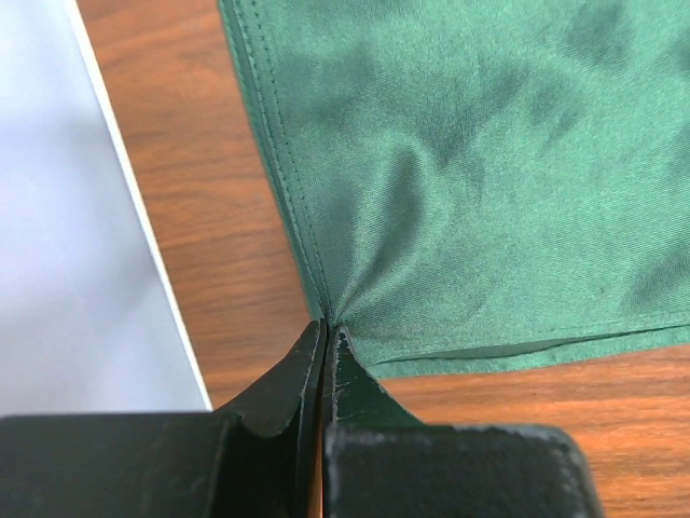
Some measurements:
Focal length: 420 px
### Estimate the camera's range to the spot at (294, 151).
approximately 5.7 inches

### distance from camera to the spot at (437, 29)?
approximately 5.0 inches

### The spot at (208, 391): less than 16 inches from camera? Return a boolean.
true

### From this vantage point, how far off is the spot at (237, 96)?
approximately 5.5 inches

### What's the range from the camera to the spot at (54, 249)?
approximately 6.2 inches

